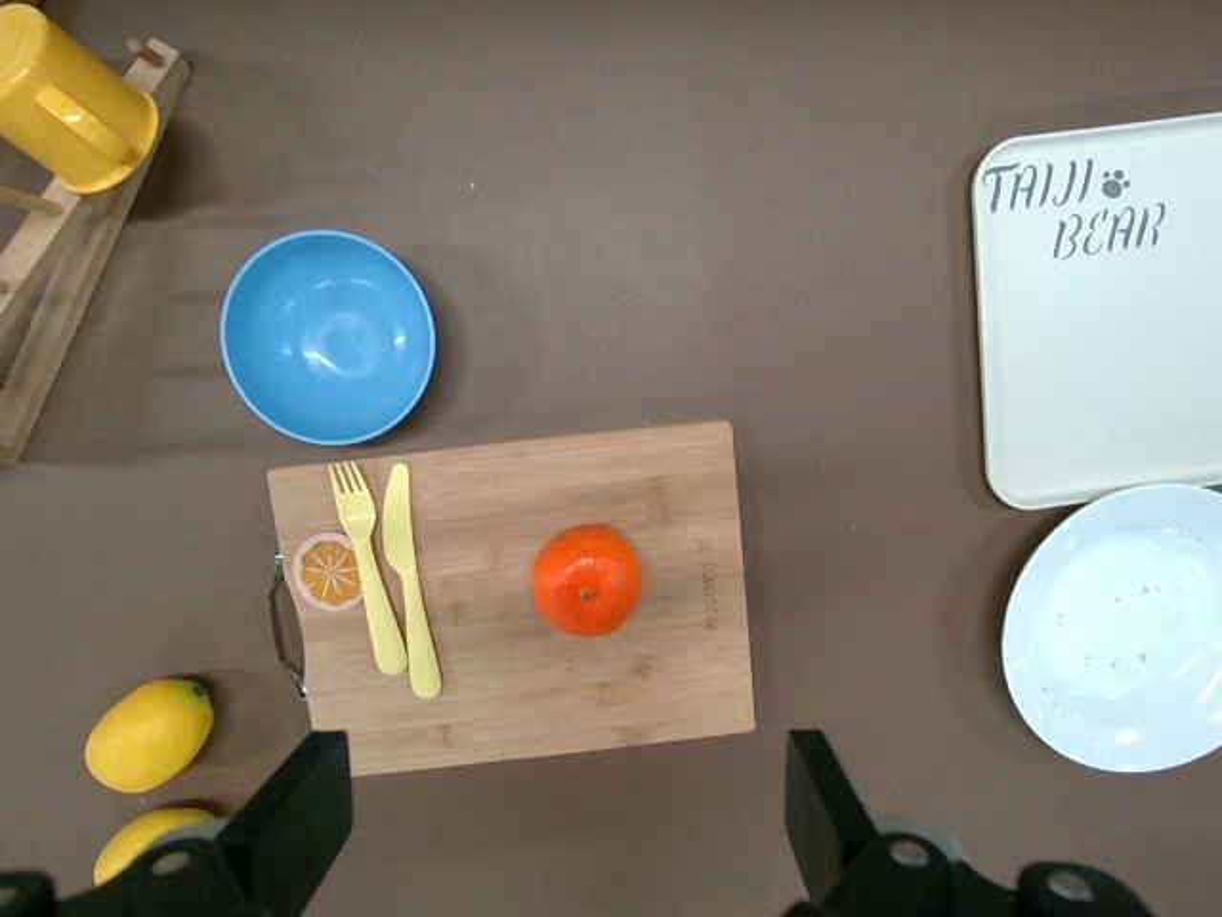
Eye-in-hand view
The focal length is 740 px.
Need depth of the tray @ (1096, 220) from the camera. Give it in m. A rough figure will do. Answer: The tray @ (1096, 220) sits about 0.53 m away.
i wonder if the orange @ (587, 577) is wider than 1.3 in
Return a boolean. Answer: true
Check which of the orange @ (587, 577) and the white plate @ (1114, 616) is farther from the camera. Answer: The white plate is farther.
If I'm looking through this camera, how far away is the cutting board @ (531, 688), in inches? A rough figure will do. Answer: Roughly 22 in from the viewpoint.
